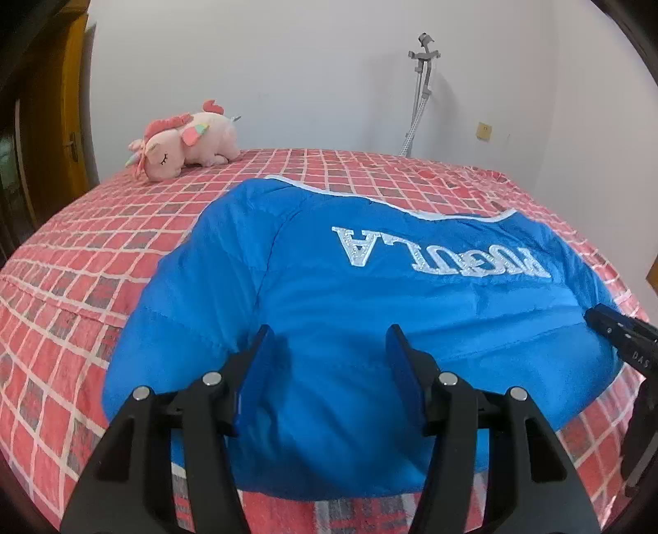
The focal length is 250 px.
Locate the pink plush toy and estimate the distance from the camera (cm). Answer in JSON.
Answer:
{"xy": [185, 140], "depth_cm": 45.3}

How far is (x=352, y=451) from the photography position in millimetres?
85

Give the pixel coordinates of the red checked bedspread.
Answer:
(103, 247)

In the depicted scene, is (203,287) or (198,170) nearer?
(203,287)

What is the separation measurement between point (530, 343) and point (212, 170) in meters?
0.642

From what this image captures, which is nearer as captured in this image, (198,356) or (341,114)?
(198,356)

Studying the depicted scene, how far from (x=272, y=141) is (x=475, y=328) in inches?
47.32

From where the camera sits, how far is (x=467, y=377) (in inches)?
4.15

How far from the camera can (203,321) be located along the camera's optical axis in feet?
0.386

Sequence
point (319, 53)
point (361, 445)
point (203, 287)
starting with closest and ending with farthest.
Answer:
point (361, 445) < point (203, 287) < point (319, 53)

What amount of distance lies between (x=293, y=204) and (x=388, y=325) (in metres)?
0.136

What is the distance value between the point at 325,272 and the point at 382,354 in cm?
6.3

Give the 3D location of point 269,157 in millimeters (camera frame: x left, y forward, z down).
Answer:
(167, 627, -309)

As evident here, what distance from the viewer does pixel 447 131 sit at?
1.048 m

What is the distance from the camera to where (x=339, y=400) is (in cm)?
10.2

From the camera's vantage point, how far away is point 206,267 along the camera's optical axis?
0.473 feet

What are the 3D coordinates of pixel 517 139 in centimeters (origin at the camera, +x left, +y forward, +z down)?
(-108.7, 102.5, -76.4)

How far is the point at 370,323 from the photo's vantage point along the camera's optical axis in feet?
0.437

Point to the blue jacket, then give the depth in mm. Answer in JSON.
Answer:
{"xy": [370, 296], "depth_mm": 148}

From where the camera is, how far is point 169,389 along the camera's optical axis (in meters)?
0.081
